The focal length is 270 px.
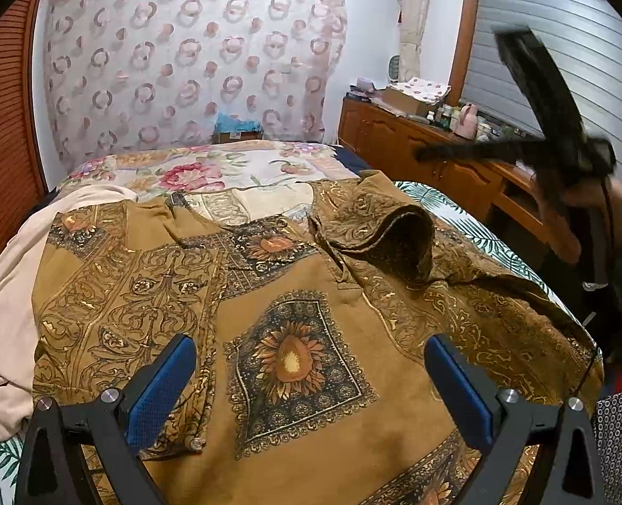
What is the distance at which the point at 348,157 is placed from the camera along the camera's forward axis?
1.425 meters

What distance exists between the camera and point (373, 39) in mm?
1735

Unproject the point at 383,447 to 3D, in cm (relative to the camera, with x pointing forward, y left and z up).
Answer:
(12.8, -4.3, -11.4)

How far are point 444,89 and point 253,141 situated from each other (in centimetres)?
139.2

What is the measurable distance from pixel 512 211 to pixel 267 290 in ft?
4.345

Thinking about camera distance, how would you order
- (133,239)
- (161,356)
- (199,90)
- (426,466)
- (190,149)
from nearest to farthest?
1. (161,356)
2. (426,466)
3. (133,239)
4. (190,149)
5. (199,90)

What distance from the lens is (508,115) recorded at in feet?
4.138

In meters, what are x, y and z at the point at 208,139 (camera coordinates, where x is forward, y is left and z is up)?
(1.785, 0.742, 0.828)

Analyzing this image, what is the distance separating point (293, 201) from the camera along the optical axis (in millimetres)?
341

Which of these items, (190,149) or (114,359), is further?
(190,149)

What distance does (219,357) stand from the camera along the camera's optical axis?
0.159m

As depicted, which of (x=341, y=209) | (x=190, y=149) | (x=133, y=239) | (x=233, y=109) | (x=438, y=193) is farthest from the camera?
(x=233, y=109)

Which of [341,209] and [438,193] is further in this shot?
[438,193]

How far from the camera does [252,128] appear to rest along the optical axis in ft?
5.743

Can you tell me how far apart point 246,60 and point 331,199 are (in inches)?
71.12

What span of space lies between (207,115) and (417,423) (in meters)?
2.041

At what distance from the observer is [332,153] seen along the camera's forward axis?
4.654ft

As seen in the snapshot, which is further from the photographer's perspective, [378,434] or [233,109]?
[233,109]

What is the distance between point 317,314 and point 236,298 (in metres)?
0.064

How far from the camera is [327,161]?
4.221 feet

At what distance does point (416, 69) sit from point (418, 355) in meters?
2.262

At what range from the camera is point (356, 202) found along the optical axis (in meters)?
0.312

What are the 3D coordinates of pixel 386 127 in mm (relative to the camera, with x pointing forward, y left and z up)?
(1711, -523, 870)
